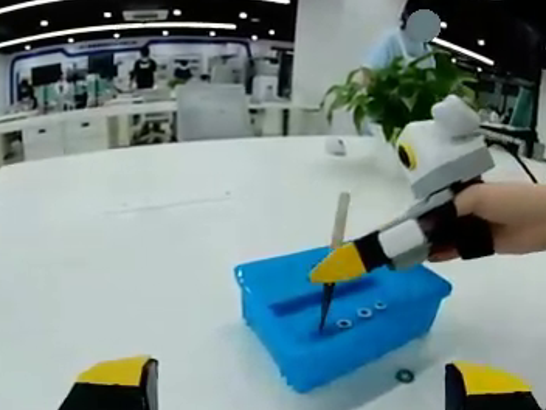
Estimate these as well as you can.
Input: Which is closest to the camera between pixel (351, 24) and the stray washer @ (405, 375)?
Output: the stray washer @ (405, 375)
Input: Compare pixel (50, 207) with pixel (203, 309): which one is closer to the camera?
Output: pixel (203, 309)
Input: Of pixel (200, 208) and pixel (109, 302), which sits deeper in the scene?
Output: pixel (200, 208)
